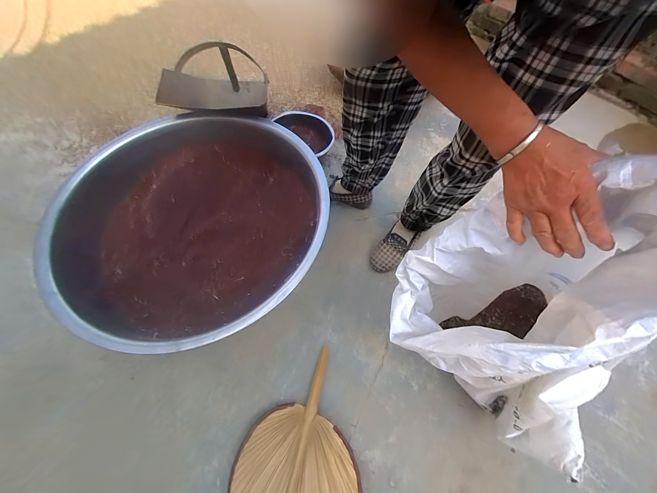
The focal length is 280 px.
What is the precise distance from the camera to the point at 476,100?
1.090 ft

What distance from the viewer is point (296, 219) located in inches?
31.48

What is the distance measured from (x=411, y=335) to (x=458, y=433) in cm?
40.3

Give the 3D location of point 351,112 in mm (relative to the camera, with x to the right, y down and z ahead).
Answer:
(51, -300, 626)

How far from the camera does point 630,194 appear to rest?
0.289 meters

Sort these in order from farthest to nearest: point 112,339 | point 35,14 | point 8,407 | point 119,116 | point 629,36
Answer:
point 35,14 → point 119,116 → point 8,407 → point 112,339 → point 629,36

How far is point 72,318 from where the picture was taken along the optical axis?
559 millimetres

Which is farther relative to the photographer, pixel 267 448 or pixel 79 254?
pixel 79 254

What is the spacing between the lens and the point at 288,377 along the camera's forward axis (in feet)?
2.335

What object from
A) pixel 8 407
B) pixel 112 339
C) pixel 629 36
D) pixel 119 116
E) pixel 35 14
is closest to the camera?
pixel 629 36

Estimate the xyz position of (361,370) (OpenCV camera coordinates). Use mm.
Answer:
(88, 324, 728)

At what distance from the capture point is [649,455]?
0.670 meters

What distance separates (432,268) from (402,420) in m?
0.424

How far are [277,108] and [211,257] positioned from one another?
77.8cm

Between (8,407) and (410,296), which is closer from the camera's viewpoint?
(410,296)

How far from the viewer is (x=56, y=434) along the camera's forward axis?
2.011 ft

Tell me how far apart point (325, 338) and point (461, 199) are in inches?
19.15

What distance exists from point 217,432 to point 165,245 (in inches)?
19.65

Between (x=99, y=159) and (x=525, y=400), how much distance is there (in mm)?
1144

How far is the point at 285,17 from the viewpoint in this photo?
1507mm

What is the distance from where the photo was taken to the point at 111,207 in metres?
0.790

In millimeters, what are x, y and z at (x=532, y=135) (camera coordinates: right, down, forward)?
(228, -124, 311)

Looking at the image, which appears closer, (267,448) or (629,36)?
(629,36)
